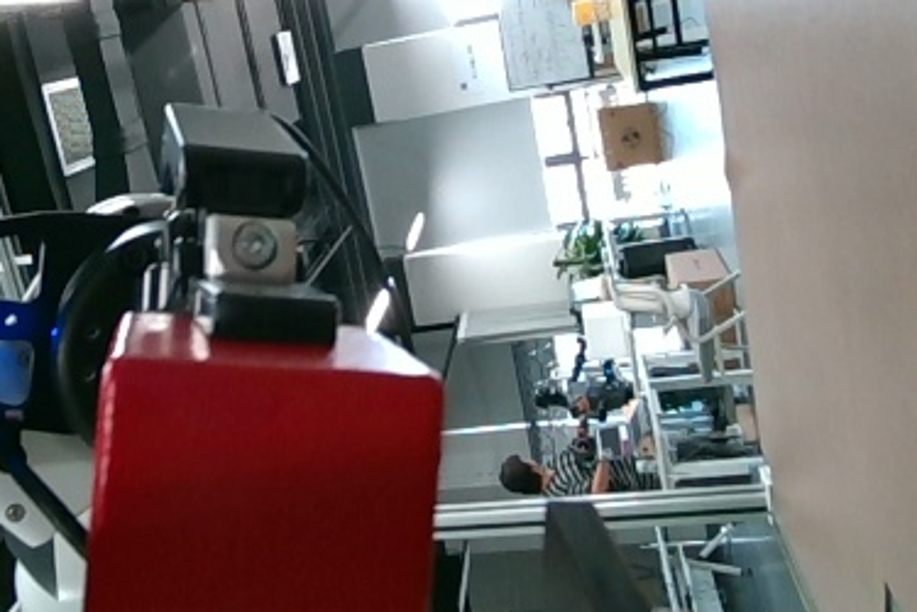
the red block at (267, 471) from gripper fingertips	0.6 inches
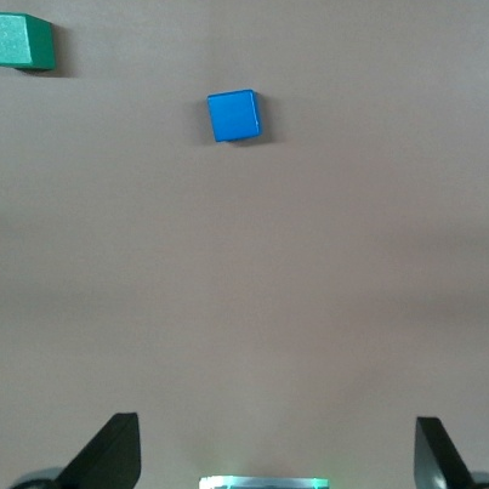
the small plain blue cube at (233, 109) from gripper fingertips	16.3 inches
